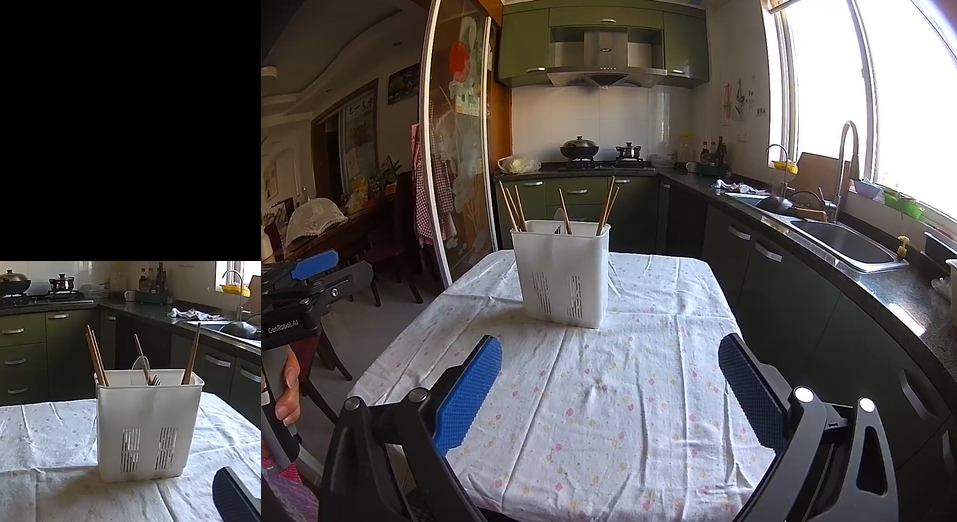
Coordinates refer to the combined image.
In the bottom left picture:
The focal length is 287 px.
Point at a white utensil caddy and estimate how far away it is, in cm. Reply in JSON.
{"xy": [148, 424], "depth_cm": 37.9}
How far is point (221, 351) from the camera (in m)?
0.978
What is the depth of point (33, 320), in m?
1.901
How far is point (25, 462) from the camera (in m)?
0.462
